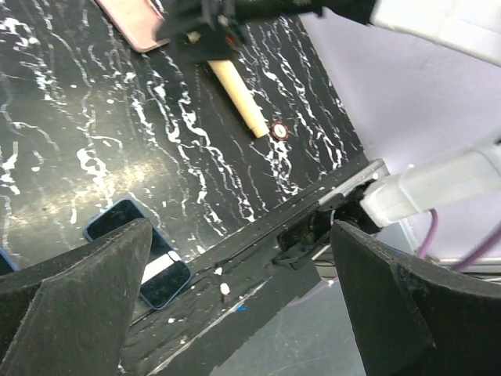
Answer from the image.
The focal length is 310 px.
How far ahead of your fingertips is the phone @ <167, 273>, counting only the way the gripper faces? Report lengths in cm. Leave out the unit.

10

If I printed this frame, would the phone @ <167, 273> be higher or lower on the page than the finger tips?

lower

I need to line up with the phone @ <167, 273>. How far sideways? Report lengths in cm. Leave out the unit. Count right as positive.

-10

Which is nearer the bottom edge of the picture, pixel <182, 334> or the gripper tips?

pixel <182, 334>

